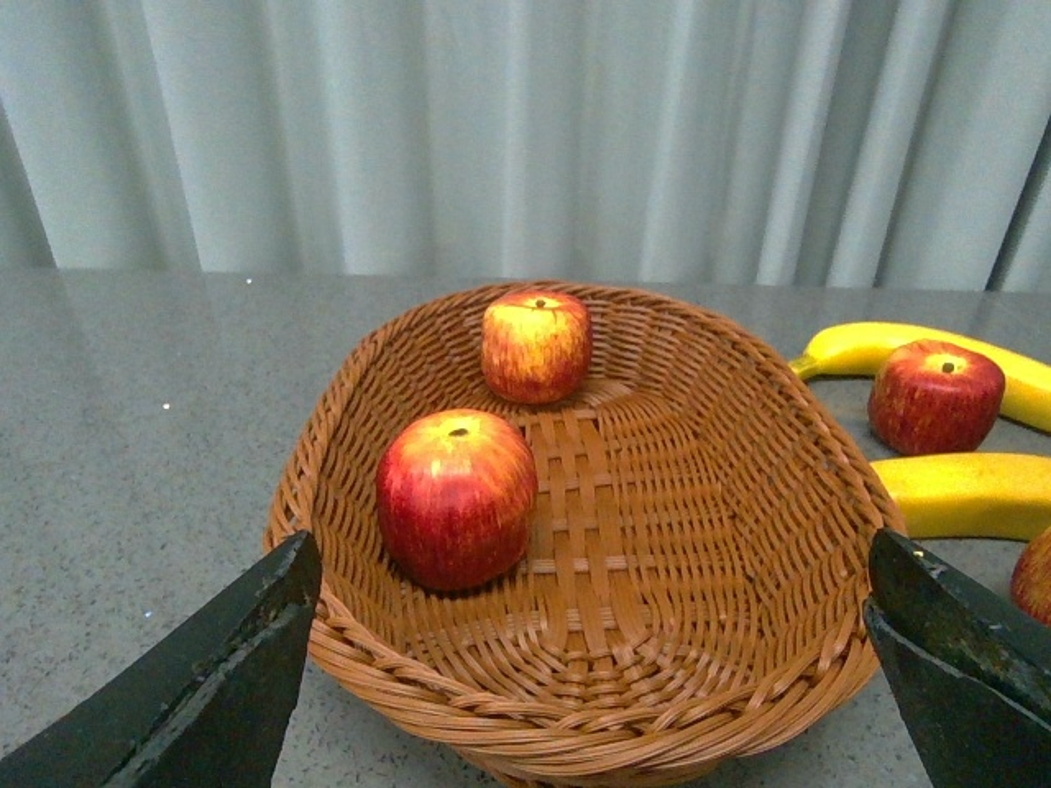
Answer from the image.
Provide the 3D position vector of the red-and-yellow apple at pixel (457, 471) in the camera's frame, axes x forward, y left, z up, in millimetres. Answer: 256, 26, -27
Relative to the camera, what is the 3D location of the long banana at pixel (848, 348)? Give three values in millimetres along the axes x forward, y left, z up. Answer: 477, -236, 40
